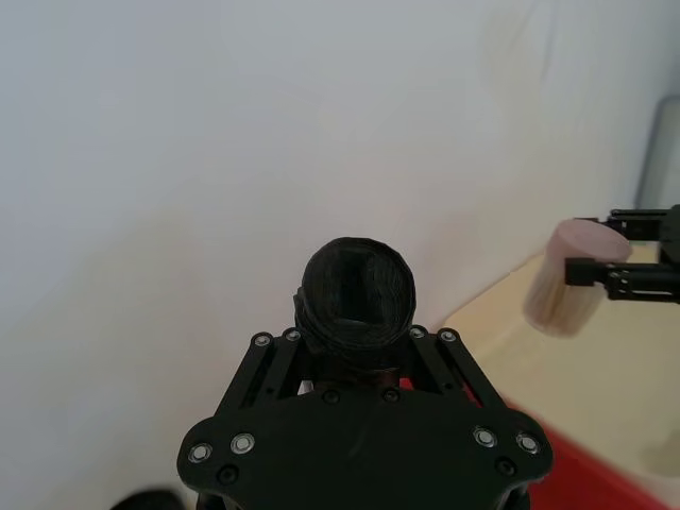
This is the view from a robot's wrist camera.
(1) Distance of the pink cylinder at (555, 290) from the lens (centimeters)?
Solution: Estimated at 27.4 cm.
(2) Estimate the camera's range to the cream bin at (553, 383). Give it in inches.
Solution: That's 18.5 in.
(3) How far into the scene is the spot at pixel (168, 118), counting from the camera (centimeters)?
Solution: Estimated at 21.9 cm.
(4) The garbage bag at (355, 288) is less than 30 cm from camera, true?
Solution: yes
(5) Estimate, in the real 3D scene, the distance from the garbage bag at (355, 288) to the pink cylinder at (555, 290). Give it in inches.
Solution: I get 7.3 in.
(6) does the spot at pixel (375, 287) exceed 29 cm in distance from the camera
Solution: no
